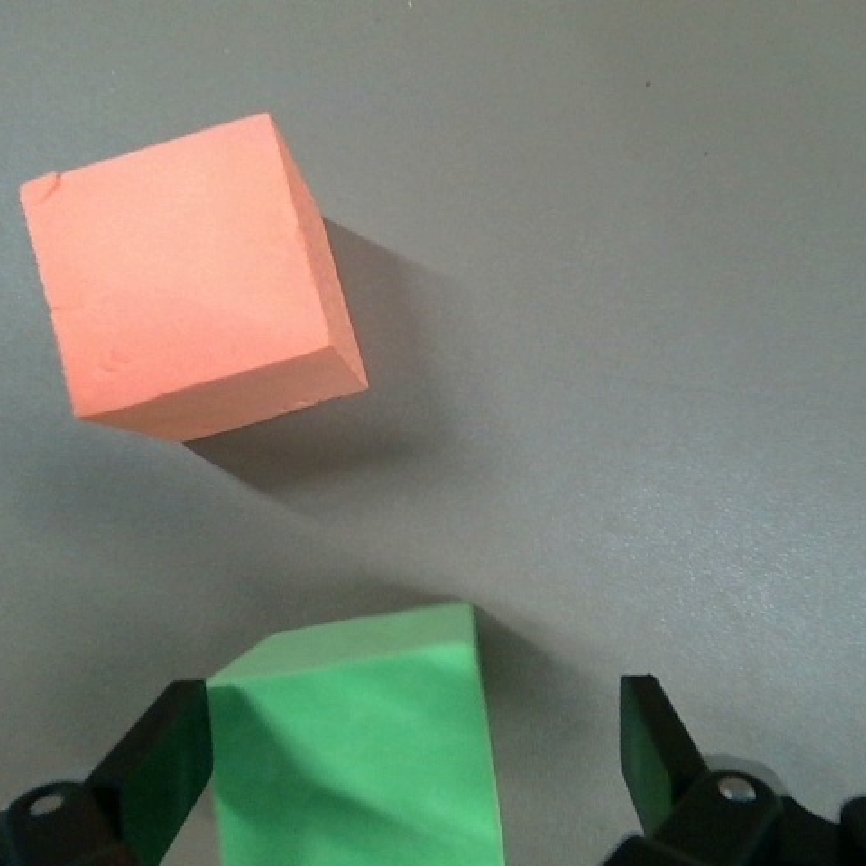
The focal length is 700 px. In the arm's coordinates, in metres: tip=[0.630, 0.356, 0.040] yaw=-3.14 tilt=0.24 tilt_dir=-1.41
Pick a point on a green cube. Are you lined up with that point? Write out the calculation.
Green cube: at (352, 751)
Spot straight below the gripper: (416, 689)
Gap right in the picture ≈ -0.012 m
Gap up in the picture ≈ -0.008 m
Picture right, in the arm's axes = (cos(yaw), sin(yaw)) = (cos(-3.14), sin(-3.14)) = (-1.000, -0.002)
Picture up, in the arm's axes = (-sin(yaw), cos(yaw)) = (0.002, -1.000)
Move = gap right * picture right + gap up * picture up = -0.012 * (-1.000, -0.002) + (-0.008) * (0.002, -1.000) = (0.012, 0.008) m
New position = tip + move = (0.630, 0.356) + (0.012, 0.008) = (0.642, 0.364) m
Length of the move = sqrt(0.012^2 + 0.008^2) = 0.014 m
Lined up (within 0.02 m)? 0.014 < 0.02, so yes
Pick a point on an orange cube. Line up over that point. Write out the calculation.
Orange cube: at (186, 276)
Spot straight below the gripper: (416, 689)
Gap right in the picture ≈ -0.052 m
Gap up in the picture ≈ 0.096 m
Picture right, in the arm's axes = (cos(yaw), sin(yaw)) = (cos(-3.14), sin(-3.14)) = (-1.000, -0.002)
Picture up, in the arm's axes = (-sin(yaw), cos(yaw)) = (0.002, -1.000)
Move = gap right * picture right + gap up * picture up = -0.052 * (-1.000, -0.002) + 0.096 * (0.002, -1.000) = (0.052, -0.096) m
New position = tip + move = (0.630, 0.356) + (0.052, -0.096) = (0.682, 0.260) m
Length of the move = sqrt(0.052^2 + (-0.096)^2) = 0.109 m
Lined up to begin with (within 0.02 m)? 0.109 >= 0.02, so no
